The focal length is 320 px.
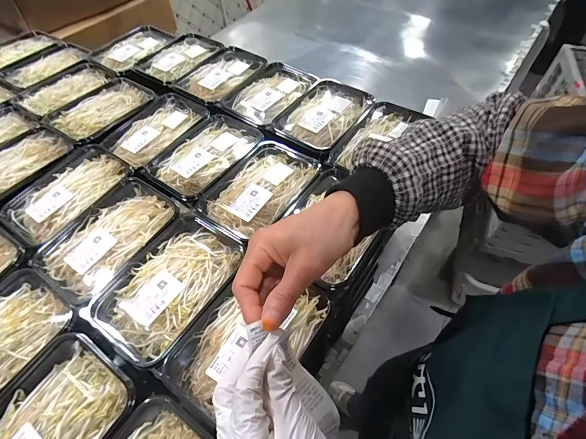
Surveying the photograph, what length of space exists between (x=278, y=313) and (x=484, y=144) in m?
0.25

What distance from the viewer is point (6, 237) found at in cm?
45.1

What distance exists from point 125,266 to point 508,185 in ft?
1.47

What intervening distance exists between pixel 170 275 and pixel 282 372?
0.23 meters

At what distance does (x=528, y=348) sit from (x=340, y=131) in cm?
43.0

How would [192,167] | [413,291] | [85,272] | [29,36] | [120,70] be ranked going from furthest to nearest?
[413,291]
[29,36]
[120,70]
[192,167]
[85,272]

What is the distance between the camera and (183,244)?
1.417 ft

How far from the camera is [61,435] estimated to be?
0.31 meters

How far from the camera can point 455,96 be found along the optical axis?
1375mm

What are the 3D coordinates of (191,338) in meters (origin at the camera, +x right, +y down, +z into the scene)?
(-0.115, 0.135, 0.361)

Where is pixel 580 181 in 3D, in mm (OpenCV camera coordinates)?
(210, -28, 241)

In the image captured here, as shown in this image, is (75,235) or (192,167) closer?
(75,235)

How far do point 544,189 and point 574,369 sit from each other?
13.8 centimetres

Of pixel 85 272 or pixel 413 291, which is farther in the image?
pixel 413 291

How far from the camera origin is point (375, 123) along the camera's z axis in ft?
1.87

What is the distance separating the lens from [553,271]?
9.47 inches

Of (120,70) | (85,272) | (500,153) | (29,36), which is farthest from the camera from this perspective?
(29,36)

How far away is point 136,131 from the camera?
1.954 feet

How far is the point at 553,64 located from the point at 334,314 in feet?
3.56

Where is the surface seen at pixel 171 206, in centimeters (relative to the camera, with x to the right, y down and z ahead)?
(-17.9, -1.8, 47.4)

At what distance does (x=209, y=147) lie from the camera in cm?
54.3

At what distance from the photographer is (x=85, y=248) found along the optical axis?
42.9 centimetres

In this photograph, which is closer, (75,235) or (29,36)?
(75,235)
